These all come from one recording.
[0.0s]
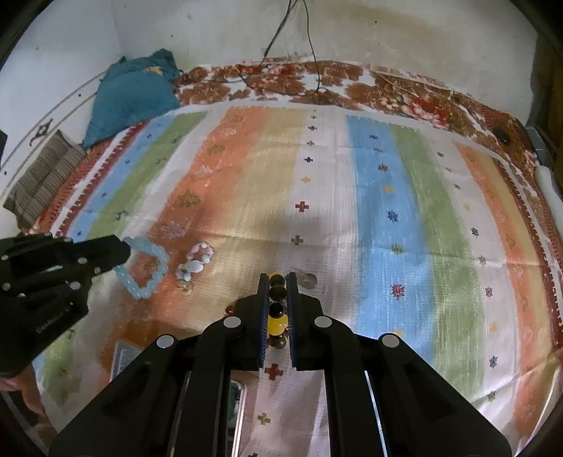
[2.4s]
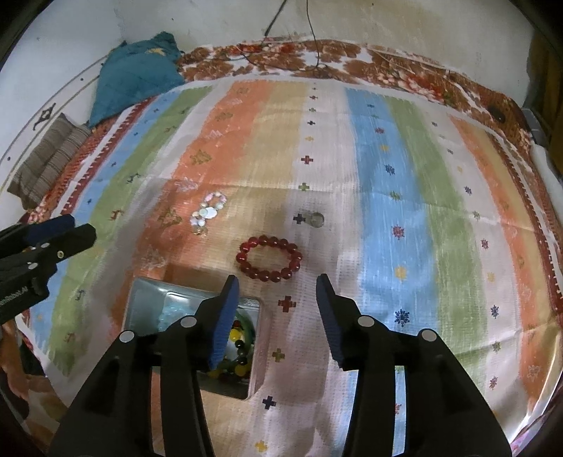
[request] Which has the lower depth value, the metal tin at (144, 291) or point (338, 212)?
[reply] The metal tin at (144, 291)
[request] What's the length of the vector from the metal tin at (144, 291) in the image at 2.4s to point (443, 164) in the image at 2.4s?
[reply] 21.2 inches
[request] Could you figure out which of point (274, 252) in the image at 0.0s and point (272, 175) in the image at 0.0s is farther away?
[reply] Point (272, 175) in the image at 0.0s
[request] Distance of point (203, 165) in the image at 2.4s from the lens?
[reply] 13.8 inches
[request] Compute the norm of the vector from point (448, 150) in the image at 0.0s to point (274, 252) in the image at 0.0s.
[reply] 20.7 inches
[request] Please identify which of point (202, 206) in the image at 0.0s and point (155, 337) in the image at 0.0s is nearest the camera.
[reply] Point (155, 337) in the image at 0.0s
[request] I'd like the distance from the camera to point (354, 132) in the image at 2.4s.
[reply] 14.9 inches
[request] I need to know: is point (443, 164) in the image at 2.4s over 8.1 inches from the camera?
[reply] Yes
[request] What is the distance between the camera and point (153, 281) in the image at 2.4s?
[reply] 7.4 inches
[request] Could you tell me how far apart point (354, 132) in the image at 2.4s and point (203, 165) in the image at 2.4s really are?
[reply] 11.6 inches
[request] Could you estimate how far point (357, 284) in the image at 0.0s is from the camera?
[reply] 9.8 inches
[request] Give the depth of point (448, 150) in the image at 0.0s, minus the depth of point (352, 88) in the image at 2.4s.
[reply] -2.8 inches
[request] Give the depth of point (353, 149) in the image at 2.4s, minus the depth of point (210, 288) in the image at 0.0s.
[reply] 3.7 inches
